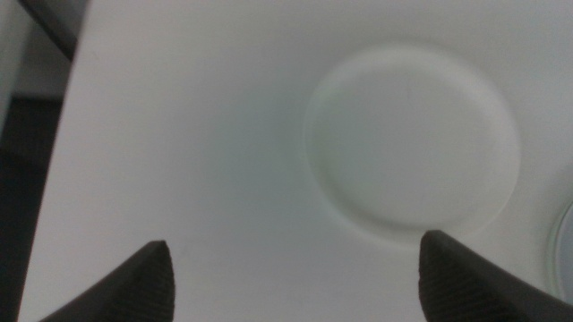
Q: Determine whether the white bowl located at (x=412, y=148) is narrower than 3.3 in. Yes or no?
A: No.
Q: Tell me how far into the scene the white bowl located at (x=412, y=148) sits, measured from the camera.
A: 14.3 in.
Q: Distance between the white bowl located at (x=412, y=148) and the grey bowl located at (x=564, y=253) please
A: 6.0 in.
